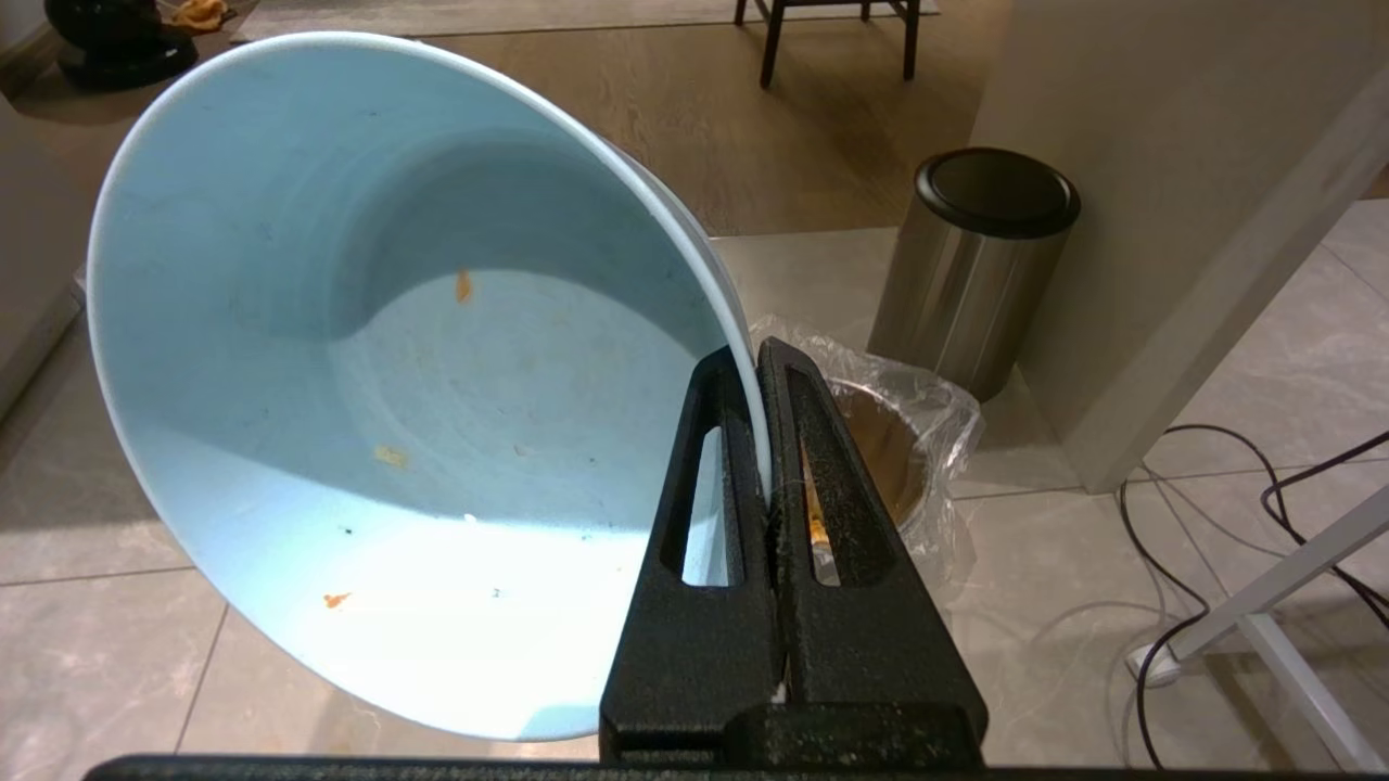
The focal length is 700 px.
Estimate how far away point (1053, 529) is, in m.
0.906
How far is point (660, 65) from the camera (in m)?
1.891
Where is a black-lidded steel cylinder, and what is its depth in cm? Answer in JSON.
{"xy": [995, 204], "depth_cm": 86.7}
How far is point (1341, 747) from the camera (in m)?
0.618
